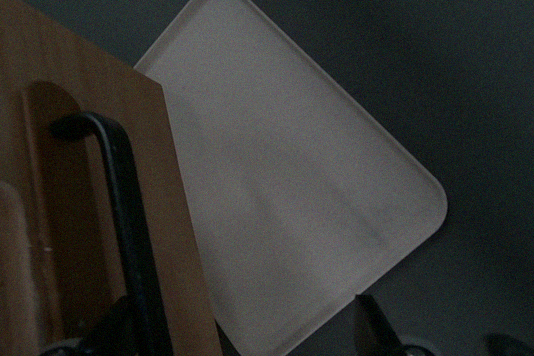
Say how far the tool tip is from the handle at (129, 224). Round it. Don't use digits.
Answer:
Two inches.
